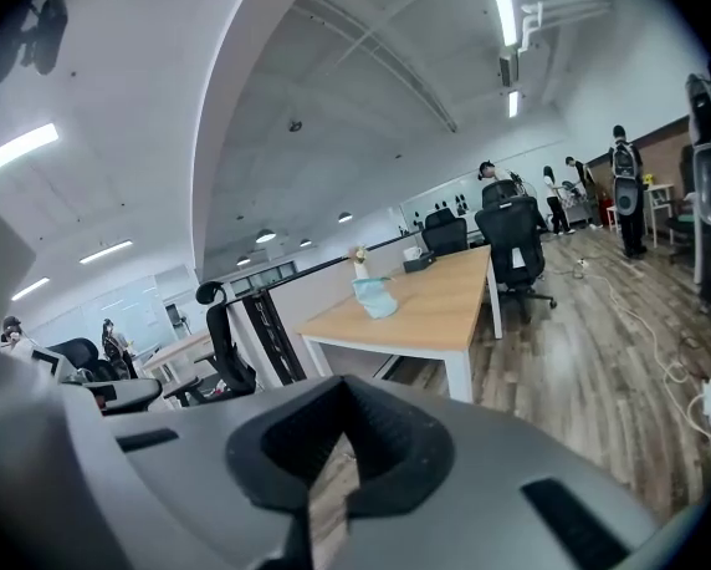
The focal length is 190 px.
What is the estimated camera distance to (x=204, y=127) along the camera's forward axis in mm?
776

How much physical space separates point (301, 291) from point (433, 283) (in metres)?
0.676

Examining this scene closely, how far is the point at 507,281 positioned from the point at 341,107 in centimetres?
359.9

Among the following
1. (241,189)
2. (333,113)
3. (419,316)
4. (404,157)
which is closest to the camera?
(419,316)

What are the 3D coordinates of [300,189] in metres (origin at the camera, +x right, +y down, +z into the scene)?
(-1.505, -2.628, 4.696)

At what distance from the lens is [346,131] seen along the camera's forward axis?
322.4 centimetres

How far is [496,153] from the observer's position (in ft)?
11.556

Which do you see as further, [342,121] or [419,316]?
[342,121]

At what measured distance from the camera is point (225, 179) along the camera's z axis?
3.103 meters

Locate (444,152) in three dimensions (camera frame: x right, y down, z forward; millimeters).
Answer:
(2483, -3604, 4271)

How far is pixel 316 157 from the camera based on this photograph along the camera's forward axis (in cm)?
377.5

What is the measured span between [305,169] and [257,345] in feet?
14.560

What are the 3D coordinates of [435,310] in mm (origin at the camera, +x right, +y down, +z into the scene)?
(256, 82, 576)

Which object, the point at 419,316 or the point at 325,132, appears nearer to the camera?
the point at 419,316

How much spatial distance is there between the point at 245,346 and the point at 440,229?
85.79 inches

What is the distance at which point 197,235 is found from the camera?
7.614ft

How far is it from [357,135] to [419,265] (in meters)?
3.897

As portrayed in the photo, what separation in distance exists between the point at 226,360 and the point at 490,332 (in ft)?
6.838

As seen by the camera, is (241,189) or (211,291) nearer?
(211,291)

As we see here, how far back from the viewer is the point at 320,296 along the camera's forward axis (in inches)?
42.17

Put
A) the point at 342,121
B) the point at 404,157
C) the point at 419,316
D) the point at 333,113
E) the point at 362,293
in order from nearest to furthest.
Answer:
1. the point at 419,316
2. the point at 362,293
3. the point at 333,113
4. the point at 342,121
5. the point at 404,157

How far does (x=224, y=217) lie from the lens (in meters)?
4.034

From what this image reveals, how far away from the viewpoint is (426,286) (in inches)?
33.19
